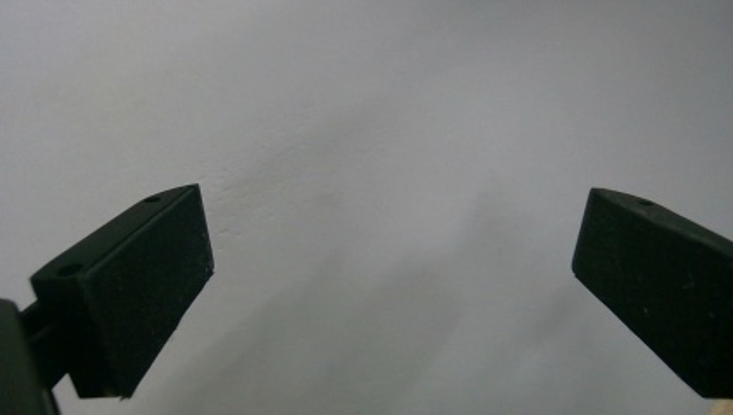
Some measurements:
- Determine whether point (346, 125) is positioned farther from the camera than point (638, 320).
= Yes
- Determine whether point (244, 158) is positioned farther from the camera than point (569, 253).
= Yes
- At what distance from the camera does point (355, 149) appear? (Unit: cm) Just the number.
= 15.9
- Are the camera and point (97, 199) separated by more than 8 centimeters?
= Yes
- Could you tell me how far apart point (244, 158) and point (355, 149) really are? (Unit: cm) Just the number.
= 4.7
- Point (339, 99) — depth? (Unit: cm) Just the number.
= 17.1
- Measure the straight-line distance from point (638, 320) to point (97, 199). (Unit: cm) Just the number.
= 18.3
